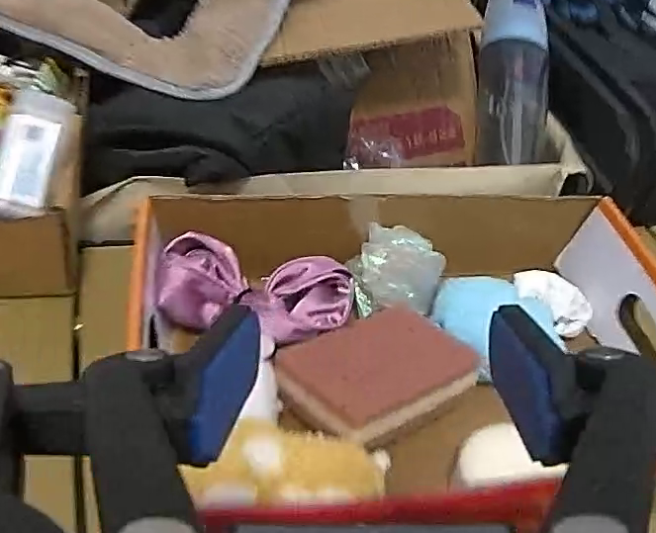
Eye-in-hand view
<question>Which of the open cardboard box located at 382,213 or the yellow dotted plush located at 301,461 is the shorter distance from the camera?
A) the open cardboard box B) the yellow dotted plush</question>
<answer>B)</answer>
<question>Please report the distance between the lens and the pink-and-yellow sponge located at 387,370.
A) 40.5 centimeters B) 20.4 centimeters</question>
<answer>A)</answer>
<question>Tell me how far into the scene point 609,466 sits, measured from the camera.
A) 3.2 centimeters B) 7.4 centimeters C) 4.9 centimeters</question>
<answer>B)</answer>
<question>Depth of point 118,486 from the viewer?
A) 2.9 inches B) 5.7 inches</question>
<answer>A)</answer>
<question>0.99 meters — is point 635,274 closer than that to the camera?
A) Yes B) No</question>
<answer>A)</answer>
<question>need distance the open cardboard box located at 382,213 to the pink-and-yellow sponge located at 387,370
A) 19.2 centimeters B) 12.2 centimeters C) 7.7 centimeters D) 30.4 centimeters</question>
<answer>B)</answer>
